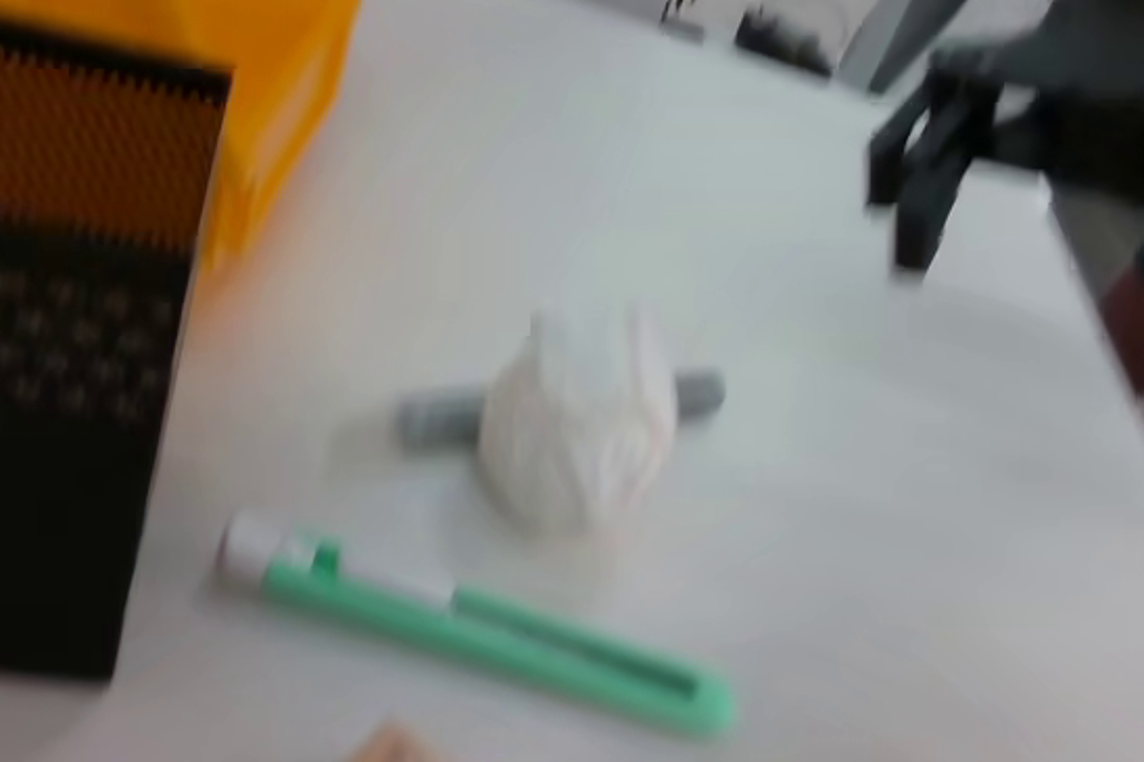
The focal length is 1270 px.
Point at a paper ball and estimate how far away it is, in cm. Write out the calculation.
Position in the image: (581, 420)
Edge pixels: (578, 322), (578, 533)
Apparent size = 533 - 322 = 211 px
True size ≈ 5.6 cm
Depth = focal length * true size / apparent size = 1270 * 5.6 / 211 = 33.7 cm
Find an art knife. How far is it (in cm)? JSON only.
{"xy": [495, 629], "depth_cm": 30.1}
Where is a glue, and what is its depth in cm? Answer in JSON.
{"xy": [435, 420], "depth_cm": 35.4}
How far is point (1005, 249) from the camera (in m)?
0.580
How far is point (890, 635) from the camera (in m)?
0.352
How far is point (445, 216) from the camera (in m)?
0.459
